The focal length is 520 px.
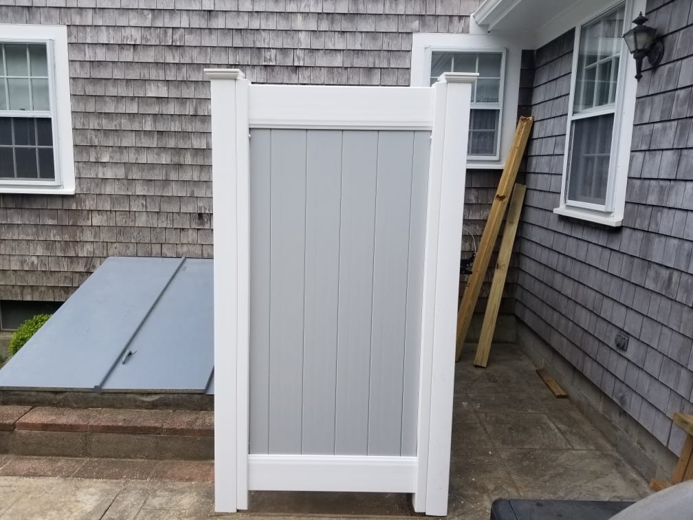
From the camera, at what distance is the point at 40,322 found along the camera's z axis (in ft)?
15.0

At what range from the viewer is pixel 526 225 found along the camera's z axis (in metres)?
4.71

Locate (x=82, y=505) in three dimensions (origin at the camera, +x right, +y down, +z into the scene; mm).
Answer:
(-1254, 1166, 2488)

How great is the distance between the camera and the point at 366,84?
455 centimetres

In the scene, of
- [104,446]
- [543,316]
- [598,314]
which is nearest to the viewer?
[104,446]

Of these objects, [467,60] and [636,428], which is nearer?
[636,428]

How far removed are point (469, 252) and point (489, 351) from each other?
936 mm

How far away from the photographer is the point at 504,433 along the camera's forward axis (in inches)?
128

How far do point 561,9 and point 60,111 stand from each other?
4159 millimetres

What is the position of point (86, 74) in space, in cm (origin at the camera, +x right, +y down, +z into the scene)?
(-222, -159, 448)

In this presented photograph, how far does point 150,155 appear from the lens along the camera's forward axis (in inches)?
182

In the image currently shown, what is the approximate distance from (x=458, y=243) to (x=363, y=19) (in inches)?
116

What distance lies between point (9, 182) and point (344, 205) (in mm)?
3816

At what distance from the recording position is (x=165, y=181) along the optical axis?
4.66m

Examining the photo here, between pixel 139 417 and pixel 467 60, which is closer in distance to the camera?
pixel 139 417

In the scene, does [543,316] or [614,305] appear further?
[543,316]

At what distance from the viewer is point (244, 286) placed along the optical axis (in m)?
2.27

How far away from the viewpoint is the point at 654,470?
2738 millimetres

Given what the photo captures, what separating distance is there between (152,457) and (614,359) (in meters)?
2.77

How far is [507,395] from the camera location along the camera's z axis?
12.6 ft

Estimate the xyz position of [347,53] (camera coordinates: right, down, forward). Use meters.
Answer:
(0.01, -1.77, 4.47)

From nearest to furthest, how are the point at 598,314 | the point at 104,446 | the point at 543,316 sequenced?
the point at 104,446
the point at 598,314
the point at 543,316

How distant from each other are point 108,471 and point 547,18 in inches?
172
